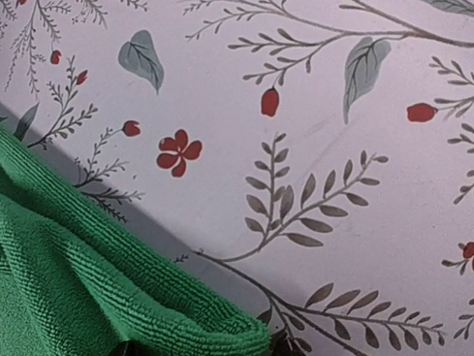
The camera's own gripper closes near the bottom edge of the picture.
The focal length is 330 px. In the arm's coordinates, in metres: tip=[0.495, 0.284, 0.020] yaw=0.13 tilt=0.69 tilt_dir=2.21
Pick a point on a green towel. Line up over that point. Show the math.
Green towel: at (27, 284)
Spot straight below the gripper: (204, 355)
Gap right in the picture: about -0.056 m
Gap up in the picture: about 0.020 m
Picture right, in the arm's axes = (cos(yaw), sin(yaw)) = (cos(0.13), sin(0.13)) = (0.992, 0.130)
Picture up, in the arm's axes = (-sin(yaw), cos(yaw)) = (-0.130, 0.992)
Move = gap right * picture right + gap up * picture up = -0.056 * (0.992, 0.130) + 0.020 * (-0.130, 0.992) = (-0.058, 0.013) m
Goal = tip + move = (0.495, 0.284) + (-0.058, 0.013) = (0.437, 0.297) m
Distance to move = sqrt((-0.058)^2 + 0.013^2) = 0.059 m
Lined up before the move (within 0.02 m)? 0.059 >= 0.02, so no
